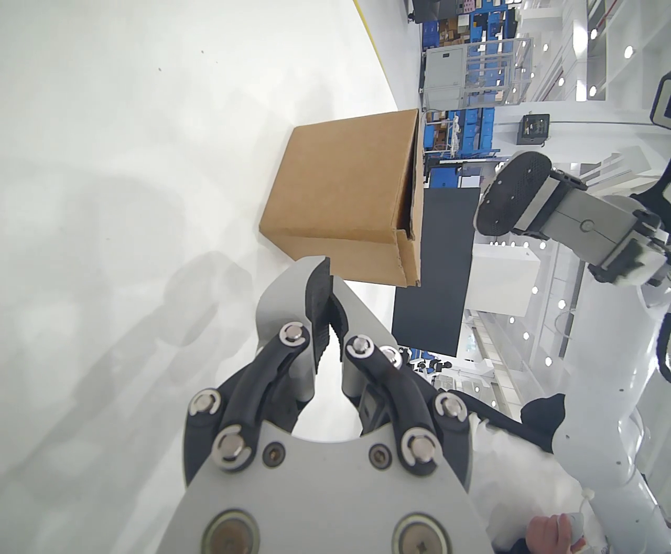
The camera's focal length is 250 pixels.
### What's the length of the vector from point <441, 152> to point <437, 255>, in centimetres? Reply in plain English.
Approximately 635.6 centimetres.

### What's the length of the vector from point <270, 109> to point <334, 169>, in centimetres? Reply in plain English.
Approximately 5.7 centimetres.

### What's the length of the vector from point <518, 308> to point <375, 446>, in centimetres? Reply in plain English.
Approximately 123.7 centimetres.

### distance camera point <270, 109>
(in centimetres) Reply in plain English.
15.1 centimetres or so.

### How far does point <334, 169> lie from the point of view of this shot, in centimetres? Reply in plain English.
14.4 centimetres.

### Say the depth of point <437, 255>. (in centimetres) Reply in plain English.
107.8 centimetres.

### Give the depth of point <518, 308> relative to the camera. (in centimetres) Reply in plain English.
Approximately 101.4 centimetres.

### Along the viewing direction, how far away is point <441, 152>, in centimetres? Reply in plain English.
612.2 centimetres.

